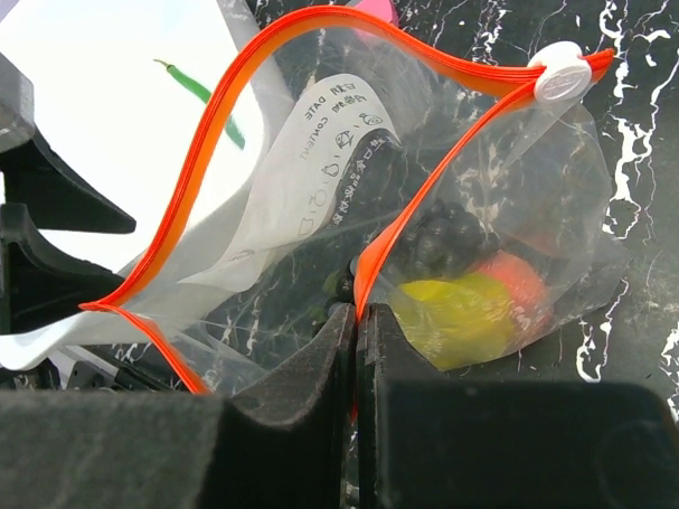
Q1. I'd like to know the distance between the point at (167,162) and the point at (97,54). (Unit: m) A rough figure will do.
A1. 0.13 m

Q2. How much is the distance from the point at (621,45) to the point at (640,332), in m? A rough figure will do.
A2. 0.22 m

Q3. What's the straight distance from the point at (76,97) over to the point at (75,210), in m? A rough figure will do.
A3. 0.37 m

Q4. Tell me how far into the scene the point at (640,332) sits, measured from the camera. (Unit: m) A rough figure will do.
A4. 0.30 m

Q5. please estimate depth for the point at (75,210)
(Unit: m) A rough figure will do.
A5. 0.35 m

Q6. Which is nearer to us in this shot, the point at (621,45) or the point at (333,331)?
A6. The point at (333,331)

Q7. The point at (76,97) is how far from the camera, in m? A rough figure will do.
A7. 0.64 m

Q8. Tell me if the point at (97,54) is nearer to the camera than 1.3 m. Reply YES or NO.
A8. YES

